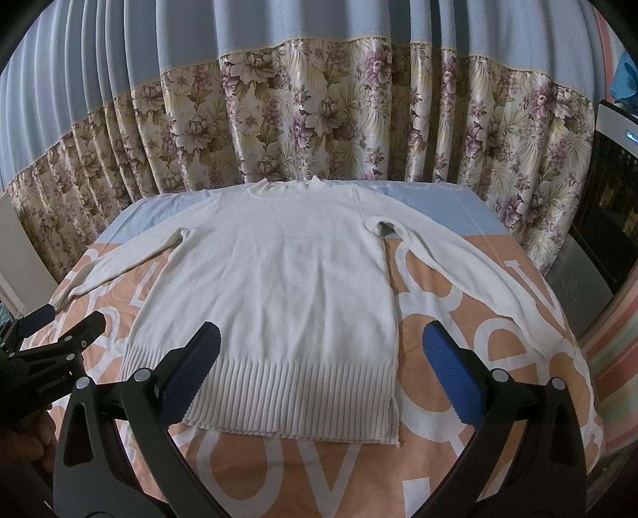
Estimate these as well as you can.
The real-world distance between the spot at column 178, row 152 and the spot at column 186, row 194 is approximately 21.6 cm.
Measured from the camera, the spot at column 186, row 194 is 60.7 cm away.
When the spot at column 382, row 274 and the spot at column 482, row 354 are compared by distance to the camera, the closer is the spot at column 482, row 354.
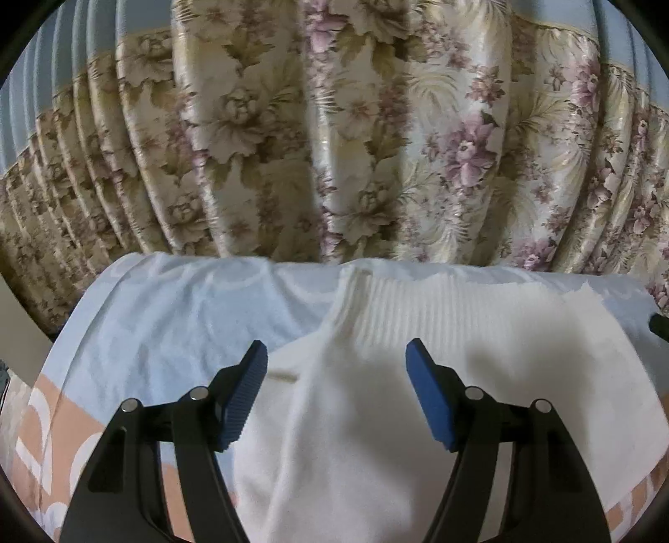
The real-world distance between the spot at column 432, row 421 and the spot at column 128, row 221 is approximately 67.2 cm.
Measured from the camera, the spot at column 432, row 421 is 8.0 cm away.
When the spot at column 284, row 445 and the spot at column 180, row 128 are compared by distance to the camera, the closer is the spot at column 284, row 445.
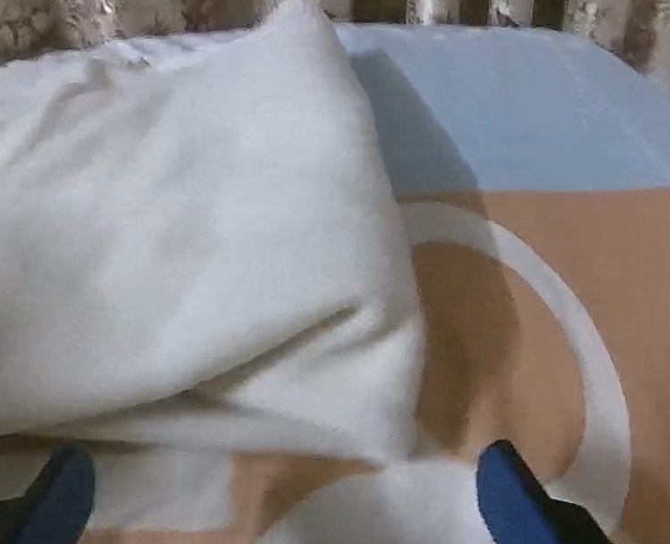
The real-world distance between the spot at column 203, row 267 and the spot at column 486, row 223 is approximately 13.4 cm.
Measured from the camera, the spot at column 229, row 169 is 17.4 cm away.
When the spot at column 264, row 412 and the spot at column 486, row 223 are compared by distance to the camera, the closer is the spot at column 264, row 412.
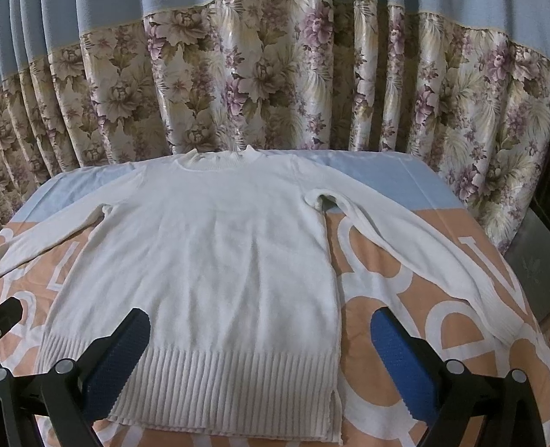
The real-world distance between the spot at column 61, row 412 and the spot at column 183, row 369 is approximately 20.6 cm.
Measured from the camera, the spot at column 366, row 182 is 48.5 cm away.
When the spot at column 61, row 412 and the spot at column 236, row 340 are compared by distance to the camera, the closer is the spot at column 61, row 412.
